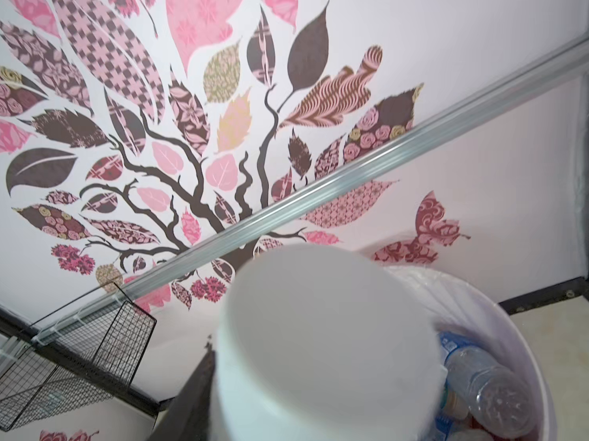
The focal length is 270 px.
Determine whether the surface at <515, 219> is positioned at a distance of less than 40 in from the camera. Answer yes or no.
yes
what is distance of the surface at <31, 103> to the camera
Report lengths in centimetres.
approximately 35.8 cm
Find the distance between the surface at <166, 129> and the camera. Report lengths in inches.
approximately 15.4 in
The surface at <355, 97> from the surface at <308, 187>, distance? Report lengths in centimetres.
approximately 14.3 cm
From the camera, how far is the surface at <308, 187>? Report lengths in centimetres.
approximately 44.0 cm
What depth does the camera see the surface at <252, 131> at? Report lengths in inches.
approximately 15.7 in
